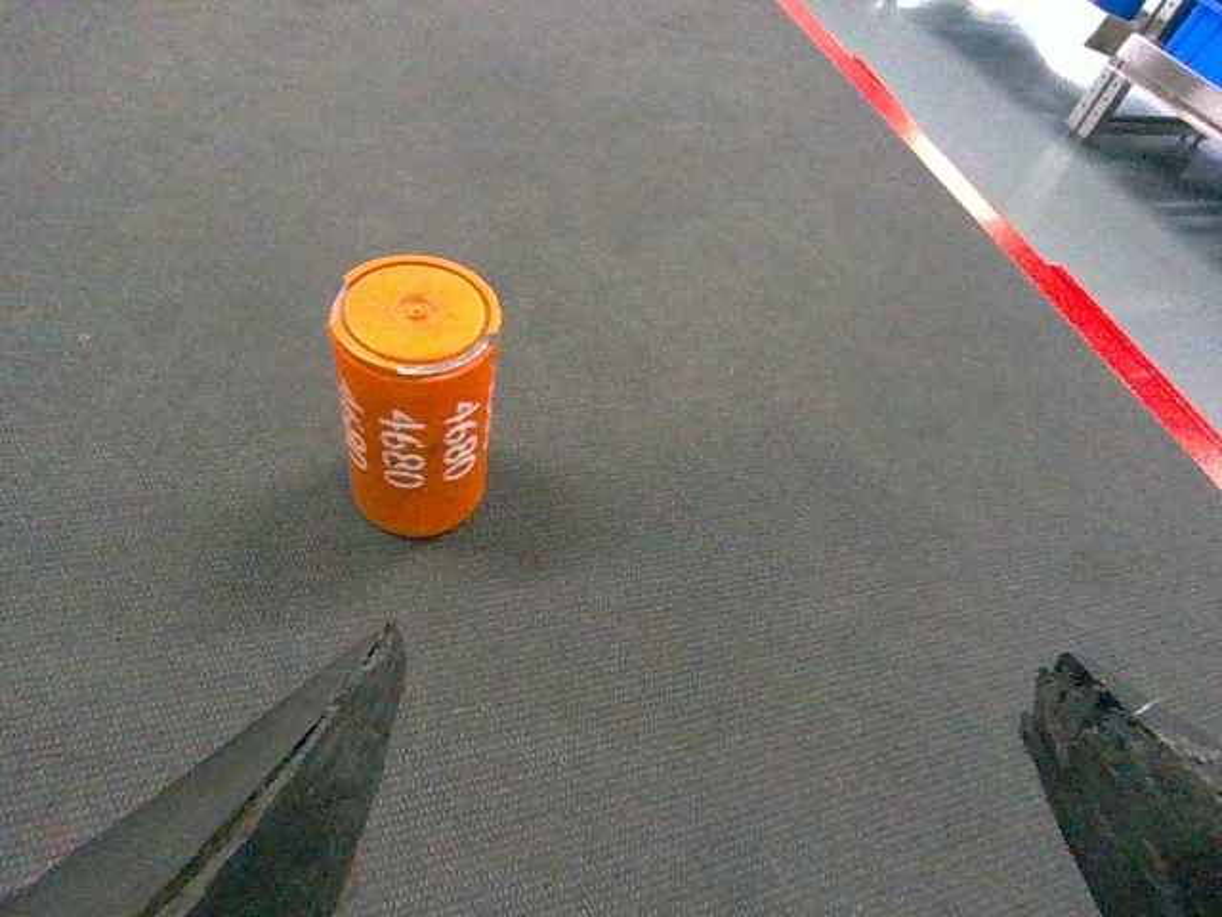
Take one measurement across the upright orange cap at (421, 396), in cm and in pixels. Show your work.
Physical size ≈ 3.9 cm
Edge pixels: (340, 396), (493, 396)
Size in pixels = 493 − 340 = 153 px
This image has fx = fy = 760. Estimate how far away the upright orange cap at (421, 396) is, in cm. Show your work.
Distance = focal length × physical size / size in pixels = 760 × 3.9 / 153 = 19.4 cm
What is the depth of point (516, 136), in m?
0.410
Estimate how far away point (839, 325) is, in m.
0.356
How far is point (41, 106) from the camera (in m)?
0.343
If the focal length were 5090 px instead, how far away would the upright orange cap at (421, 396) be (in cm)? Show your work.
Distance = focal length × physical size / size in pixels = 5090 × 3.9 / 153 = 129.7 cm
